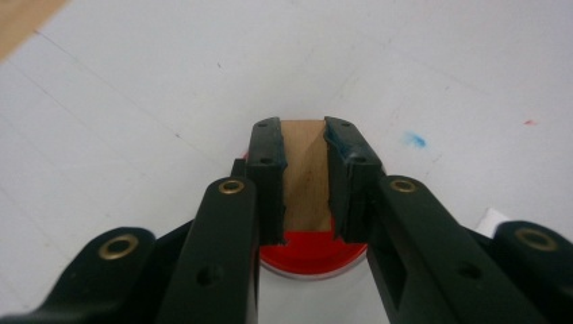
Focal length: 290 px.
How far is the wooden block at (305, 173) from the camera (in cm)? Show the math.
Actual span ≈ 3.9 cm
Edges: (303, 121), (308, 230)
Span in pixels = sqrt((308 - 303)^2 + (230 - 121)^2) = 109 px
Distance = focal length * actual span / span in pixels = 290 * 3.9 / 109 = 10.4 cm
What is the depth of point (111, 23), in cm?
21.6
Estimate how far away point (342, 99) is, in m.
0.174
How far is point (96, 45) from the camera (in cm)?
21.1
